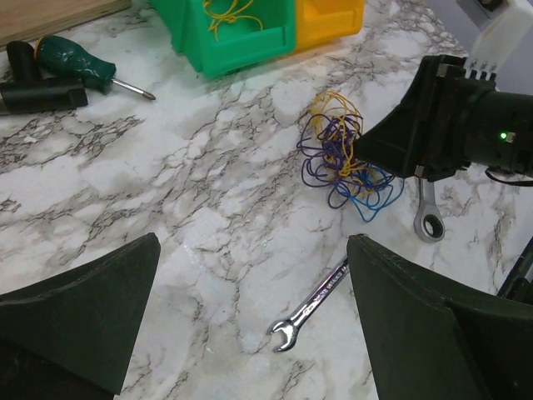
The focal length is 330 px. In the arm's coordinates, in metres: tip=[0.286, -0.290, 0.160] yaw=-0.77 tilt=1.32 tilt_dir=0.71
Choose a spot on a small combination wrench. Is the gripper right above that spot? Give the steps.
Small combination wrench: pixel (289, 325)
Where the gripper would land: (203, 294)
Error right in the image ≈ 0.076 m
Error up in the image ≈ -0.022 m
Image right, in the arm's axes = (cos(yaw), sin(yaw)) = (cos(-0.77), sin(-0.77)) = (0.718, -0.696)
Image up, in the arm's axes = (-sin(yaw), cos(yaw)) = (0.696, 0.718)
Move = error right × image right + error up × image up = 0.076 × (0.718, -0.696) + (-0.022) × (0.696, 0.718) = (0.039, -0.069) m
New position = tip + move = (0.286, -0.290) + (0.039, -0.069) = (0.325, -0.359) m
Distance to move = √(0.039² + (-0.069)²) = 0.079 m
Lined up (within 0.02 m)? 0.079 ≥ 0.02, so no
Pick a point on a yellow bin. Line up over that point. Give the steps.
Yellow bin: pixel (322, 20)
Where the gripper would land: (203, 294)
Error right in the image ≈ 0.102 m
Error up in the image ≈ 0.310 m
Image right, in the arm's axes = (cos(yaw), sin(yaw)) = (cos(-0.77), sin(-0.77)) = (0.718, -0.696)
Image up, in the arm's axes = (-sin(yaw), cos(yaw)) = (0.696, 0.718)
Move = error right × image right + error up × image up = 0.102 × (0.718, -0.696) + 0.310 × (0.696, 0.718) = (0.289, 0.152) m
New position = tip + move = (0.286, -0.290) + (0.289, 0.152) = (0.575, -0.138) m
Distance to move = √(0.289² + 0.152²) = 0.327 m
Lined up already (within 0.02 m)? 0.327 ≥ 0.02, so no
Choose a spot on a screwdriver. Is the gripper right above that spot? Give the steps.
Screwdriver: pixel (58, 54)
Where the gripper would land: (203, 294)
Error right in the image ≈ -0.142 m
Error up in the image ≈ 0.179 m
Image right, in the arm's axes = (cos(yaw), sin(yaw)) = (cos(-0.77), sin(-0.77)) = (0.718, -0.696)
Image up, in the arm's axes = (-sin(yaw), cos(yaw)) = (0.696, 0.718)
Move = error right × image right + error up × image up = -0.142 × (0.718, -0.696) + 0.179 × (0.696, 0.718) = (0.023, 0.227) m
New position = tip + move = (0.286, -0.290) + (0.023, 0.227) = (0.309, -0.063) m
Distance to move = √(0.023² + 0.227²) = 0.228 m
Lined up (within 0.02 m)? 0.228 ≥ 0.02, so no
